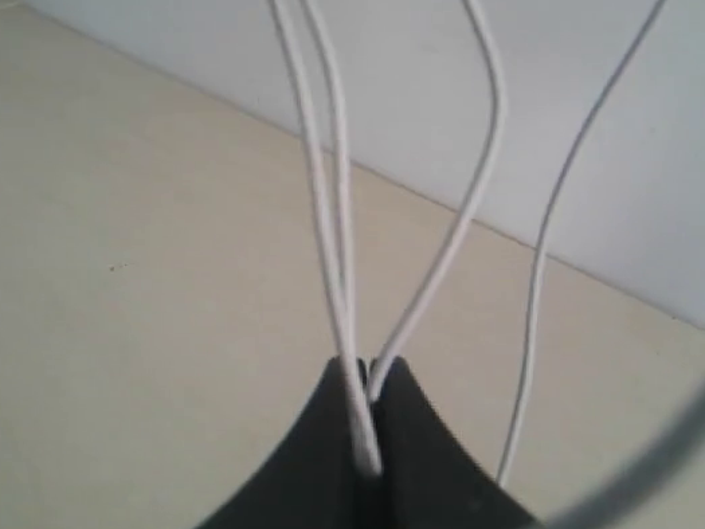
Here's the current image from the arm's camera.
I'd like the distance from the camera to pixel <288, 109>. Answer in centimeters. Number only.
58.5
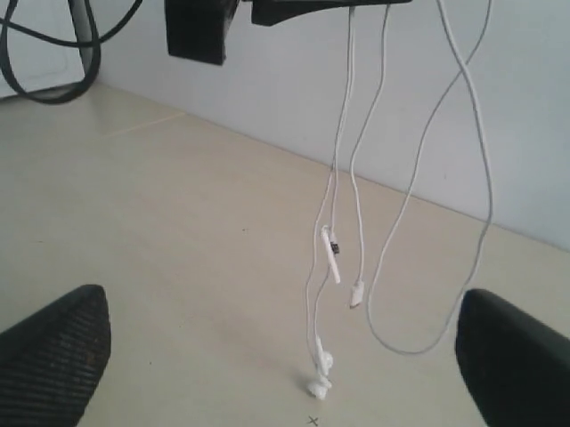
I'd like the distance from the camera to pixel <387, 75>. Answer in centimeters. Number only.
61.1
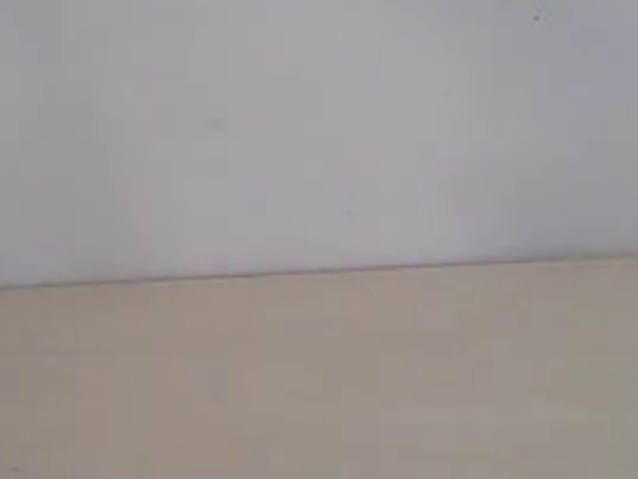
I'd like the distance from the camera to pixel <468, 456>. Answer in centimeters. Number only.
63.1
